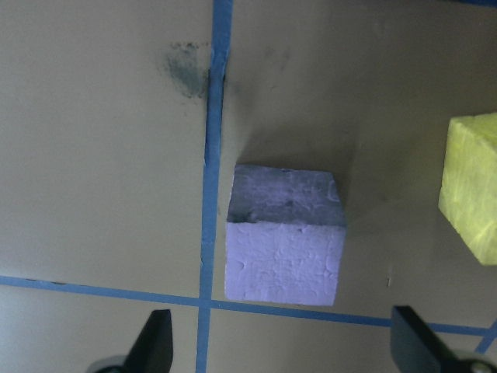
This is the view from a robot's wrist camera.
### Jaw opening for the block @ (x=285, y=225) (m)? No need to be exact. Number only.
0.06

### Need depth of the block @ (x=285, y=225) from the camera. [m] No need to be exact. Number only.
0.18

